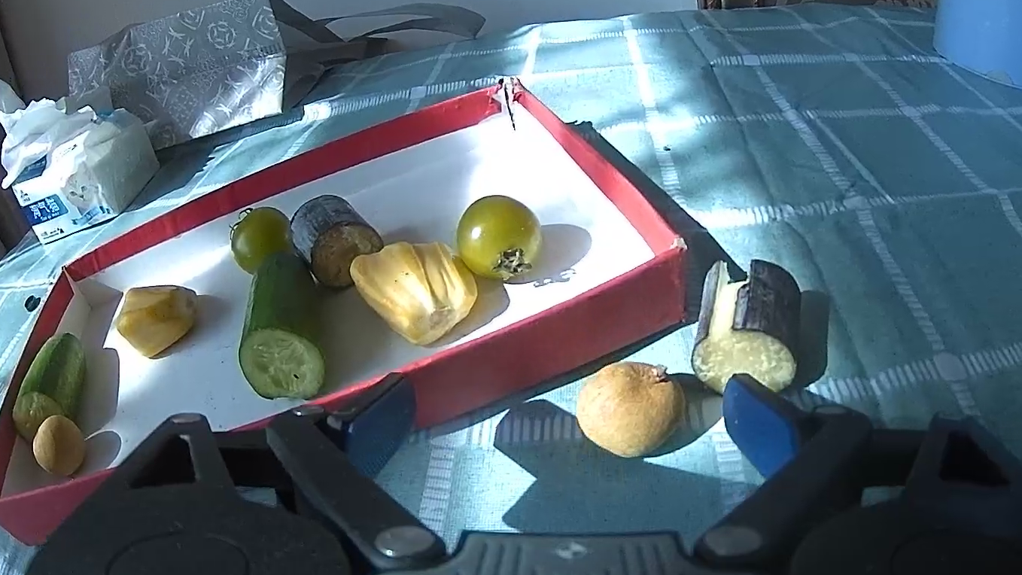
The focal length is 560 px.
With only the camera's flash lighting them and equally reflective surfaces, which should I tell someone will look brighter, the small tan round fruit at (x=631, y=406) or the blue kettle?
the small tan round fruit
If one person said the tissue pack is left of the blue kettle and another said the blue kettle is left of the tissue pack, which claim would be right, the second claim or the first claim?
the first claim
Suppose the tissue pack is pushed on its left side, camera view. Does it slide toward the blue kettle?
yes
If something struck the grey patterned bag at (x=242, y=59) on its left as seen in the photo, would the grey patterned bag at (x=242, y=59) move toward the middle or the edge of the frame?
the middle
